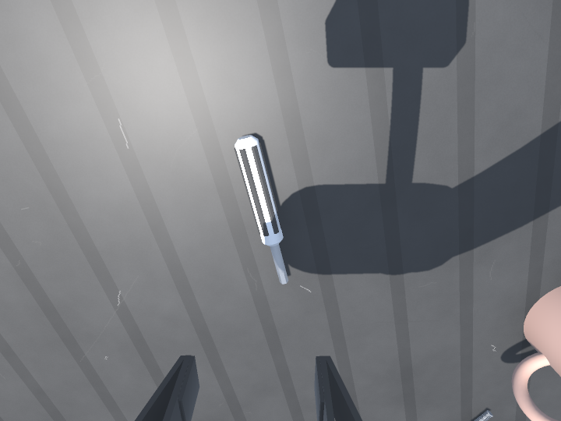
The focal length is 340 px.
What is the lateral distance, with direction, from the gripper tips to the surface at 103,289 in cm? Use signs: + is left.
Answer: +12.2
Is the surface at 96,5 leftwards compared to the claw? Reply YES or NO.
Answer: YES
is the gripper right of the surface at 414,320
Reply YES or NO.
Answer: NO
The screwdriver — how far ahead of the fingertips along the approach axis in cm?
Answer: 10.8
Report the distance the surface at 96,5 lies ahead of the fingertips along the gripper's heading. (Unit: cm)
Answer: 12.1
